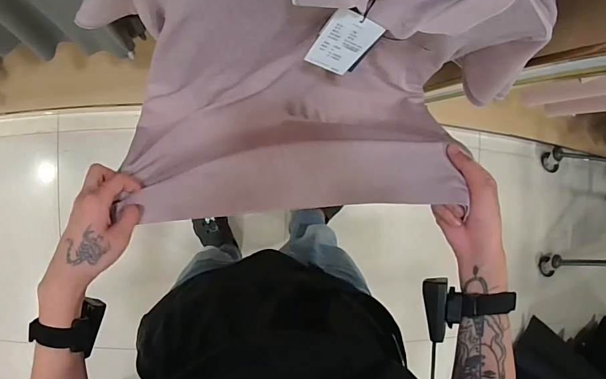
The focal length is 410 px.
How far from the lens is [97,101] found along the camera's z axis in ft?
4.29

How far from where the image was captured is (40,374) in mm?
315

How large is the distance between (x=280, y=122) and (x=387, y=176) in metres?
0.22

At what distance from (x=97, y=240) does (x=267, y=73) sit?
325 millimetres

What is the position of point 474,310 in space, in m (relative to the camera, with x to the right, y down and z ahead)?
(0.198, 0.128, 0.420)

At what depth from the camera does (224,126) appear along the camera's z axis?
613mm

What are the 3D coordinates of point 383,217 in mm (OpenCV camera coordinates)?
(295, 96, 1472)

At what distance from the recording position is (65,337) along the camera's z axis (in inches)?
13.38

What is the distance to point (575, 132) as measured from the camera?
163.0cm

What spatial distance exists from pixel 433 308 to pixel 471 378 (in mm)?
94

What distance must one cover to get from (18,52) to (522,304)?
245.0cm

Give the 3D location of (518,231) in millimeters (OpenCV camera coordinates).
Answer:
(1047, 163, 1777)

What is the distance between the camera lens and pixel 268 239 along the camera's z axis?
1.42 meters

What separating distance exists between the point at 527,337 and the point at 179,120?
2.07 metres

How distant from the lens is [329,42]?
1.338 feet

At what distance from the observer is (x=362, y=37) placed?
39.1cm

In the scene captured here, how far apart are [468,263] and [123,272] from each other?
44.48 inches

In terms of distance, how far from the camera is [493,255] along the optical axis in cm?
42.7
